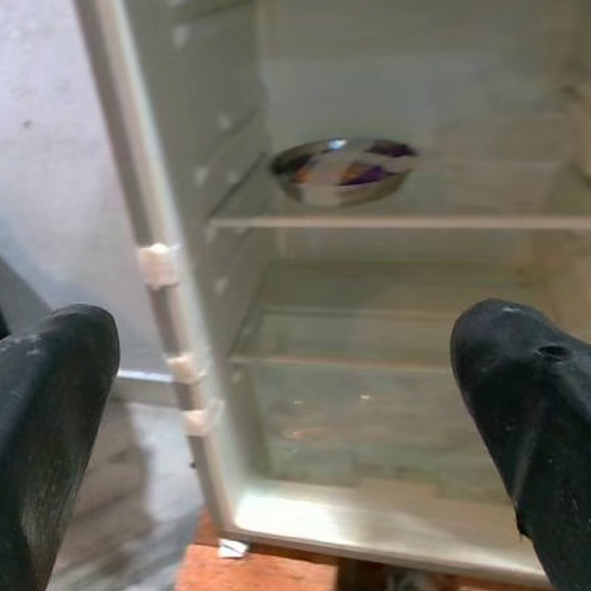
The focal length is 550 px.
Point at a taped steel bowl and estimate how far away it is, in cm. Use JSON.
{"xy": [330, 172], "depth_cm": 56.6}
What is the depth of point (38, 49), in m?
0.883
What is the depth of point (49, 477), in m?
0.070
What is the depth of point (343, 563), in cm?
75.2
